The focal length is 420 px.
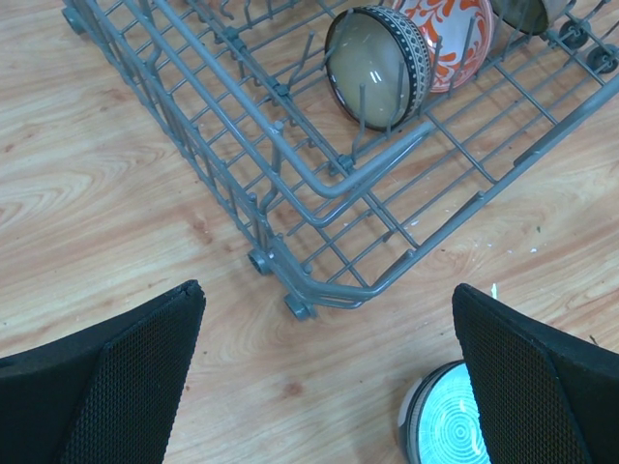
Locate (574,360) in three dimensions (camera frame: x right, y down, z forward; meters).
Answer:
(0.051, 0.025, 0.077)

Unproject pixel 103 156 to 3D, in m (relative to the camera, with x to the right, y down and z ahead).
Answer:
(-0.206, -0.076, 0.426)

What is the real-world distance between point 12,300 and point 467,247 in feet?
1.39

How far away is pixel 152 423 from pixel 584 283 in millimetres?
435

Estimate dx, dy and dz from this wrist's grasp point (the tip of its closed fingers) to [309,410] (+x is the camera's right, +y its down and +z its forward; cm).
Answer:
(-0.6, 13.3, 20.6)

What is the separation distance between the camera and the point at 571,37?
488mm

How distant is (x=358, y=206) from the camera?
0.42 meters

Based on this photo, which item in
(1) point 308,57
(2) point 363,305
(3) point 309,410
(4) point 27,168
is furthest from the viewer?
(1) point 308,57

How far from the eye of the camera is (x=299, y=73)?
0.47 metres

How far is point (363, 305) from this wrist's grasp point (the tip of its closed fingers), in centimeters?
24.8

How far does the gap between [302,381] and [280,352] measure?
0.104ft

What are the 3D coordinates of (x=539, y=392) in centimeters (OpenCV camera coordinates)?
(4.8, 3.4, 8.5)

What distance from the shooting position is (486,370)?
0.11 m

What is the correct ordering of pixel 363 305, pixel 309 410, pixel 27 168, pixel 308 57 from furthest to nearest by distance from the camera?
pixel 308 57
pixel 27 168
pixel 363 305
pixel 309 410

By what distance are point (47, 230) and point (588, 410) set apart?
0.44m

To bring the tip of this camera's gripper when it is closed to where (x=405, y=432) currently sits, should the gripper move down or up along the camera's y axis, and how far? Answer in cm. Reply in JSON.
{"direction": "down", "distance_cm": 12.5}

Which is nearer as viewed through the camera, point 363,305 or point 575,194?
point 363,305

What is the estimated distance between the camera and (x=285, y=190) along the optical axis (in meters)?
0.21

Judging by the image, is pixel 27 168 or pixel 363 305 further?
pixel 27 168

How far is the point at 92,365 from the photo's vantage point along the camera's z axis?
0.08 metres

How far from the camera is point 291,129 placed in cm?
44.6

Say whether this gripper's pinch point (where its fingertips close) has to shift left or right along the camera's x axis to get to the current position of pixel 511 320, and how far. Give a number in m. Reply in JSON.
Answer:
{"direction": "right", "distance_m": 0.044}

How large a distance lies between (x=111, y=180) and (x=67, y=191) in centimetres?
4.2

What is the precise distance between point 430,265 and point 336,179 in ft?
0.42

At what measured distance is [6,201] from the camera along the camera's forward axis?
405 mm

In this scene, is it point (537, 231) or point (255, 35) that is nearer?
point (537, 231)

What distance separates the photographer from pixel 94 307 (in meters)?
0.38
